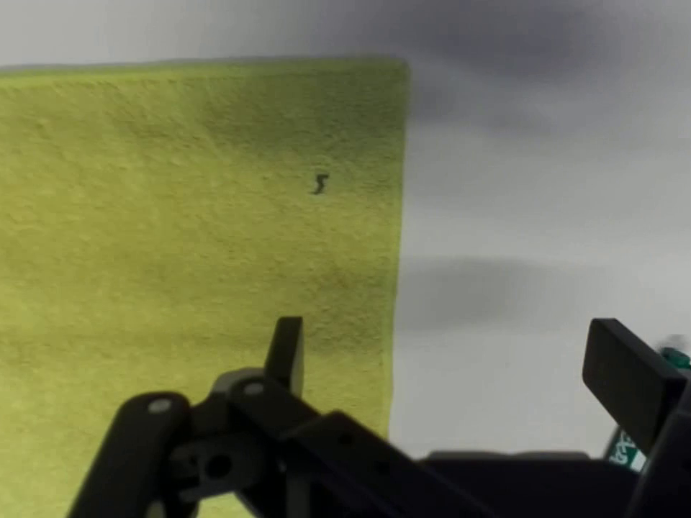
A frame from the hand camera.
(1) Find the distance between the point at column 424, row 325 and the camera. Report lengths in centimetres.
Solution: Somewhere near 24.7 cm.
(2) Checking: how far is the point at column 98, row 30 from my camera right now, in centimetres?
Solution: 18.0 cm, roughly.
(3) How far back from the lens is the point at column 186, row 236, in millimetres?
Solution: That's 214 mm.
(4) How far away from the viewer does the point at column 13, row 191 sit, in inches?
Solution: 7.8 in, roughly.
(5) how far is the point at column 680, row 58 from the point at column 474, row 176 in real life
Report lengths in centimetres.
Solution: The distance is about 9.0 cm.
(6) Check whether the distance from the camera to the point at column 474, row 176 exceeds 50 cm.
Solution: Nope
